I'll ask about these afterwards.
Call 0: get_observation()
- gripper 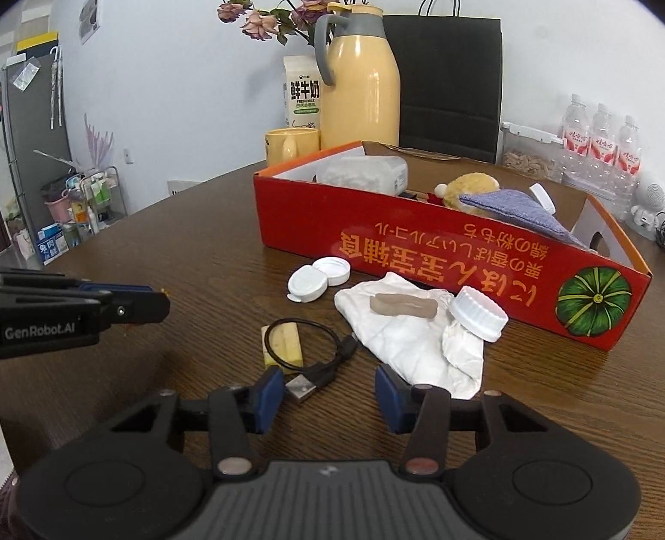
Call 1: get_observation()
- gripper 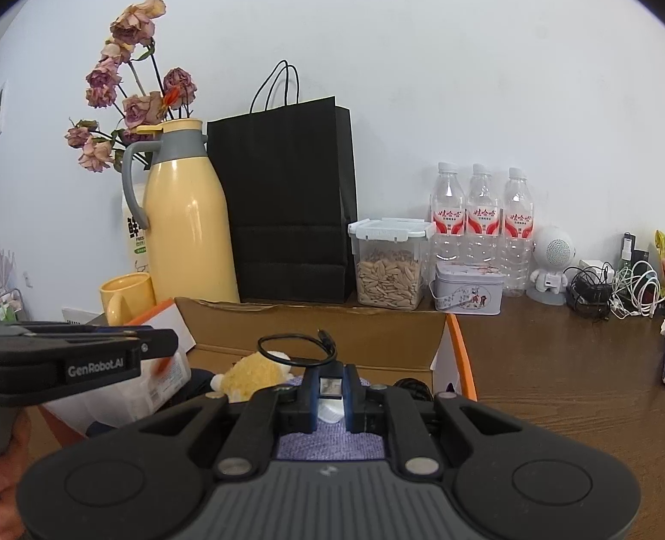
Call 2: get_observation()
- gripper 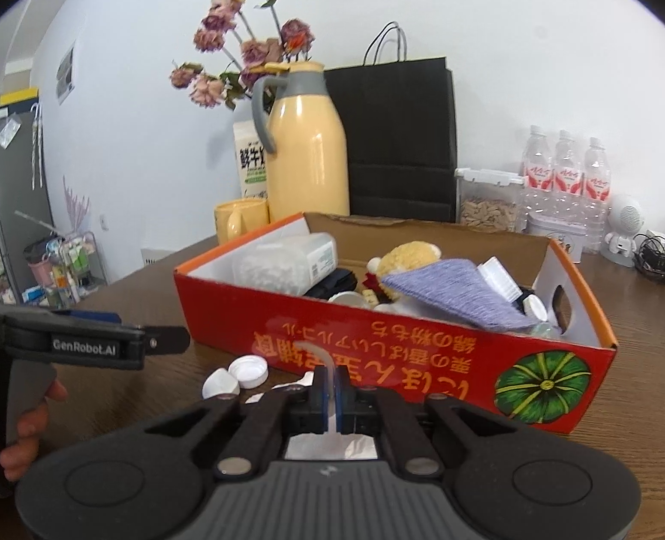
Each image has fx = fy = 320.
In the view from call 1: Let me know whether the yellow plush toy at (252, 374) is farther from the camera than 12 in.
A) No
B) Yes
A) No
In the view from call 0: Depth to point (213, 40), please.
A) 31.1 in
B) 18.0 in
A) 31.1 in
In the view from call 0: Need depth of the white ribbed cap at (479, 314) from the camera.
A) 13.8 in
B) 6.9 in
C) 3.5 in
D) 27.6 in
B) 6.9 in
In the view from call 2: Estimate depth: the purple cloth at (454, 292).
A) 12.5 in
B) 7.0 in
B) 7.0 in
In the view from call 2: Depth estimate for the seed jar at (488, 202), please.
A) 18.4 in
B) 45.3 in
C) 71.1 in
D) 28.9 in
A) 18.4 in
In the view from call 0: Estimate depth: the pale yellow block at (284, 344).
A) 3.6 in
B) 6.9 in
B) 6.9 in
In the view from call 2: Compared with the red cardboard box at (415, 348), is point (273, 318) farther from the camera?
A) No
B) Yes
B) Yes
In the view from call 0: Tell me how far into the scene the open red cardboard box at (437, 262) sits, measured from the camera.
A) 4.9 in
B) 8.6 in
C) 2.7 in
B) 8.6 in
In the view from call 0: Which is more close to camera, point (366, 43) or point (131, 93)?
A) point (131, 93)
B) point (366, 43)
B) point (366, 43)
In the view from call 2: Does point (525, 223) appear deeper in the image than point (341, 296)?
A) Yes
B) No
A) Yes
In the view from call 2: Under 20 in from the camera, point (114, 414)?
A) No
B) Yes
B) Yes
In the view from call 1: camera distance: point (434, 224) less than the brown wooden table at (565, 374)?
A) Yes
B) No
B) No
